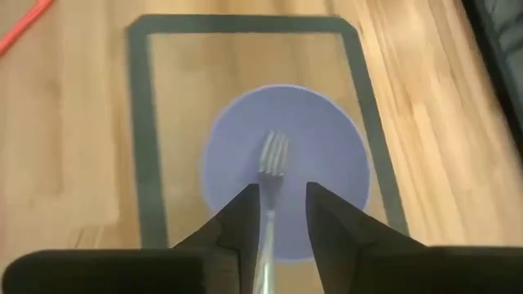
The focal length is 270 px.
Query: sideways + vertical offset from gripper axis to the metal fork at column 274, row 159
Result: 0.4 cm to the right, 5.2 cm down
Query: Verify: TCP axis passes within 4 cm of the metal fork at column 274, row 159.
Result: No
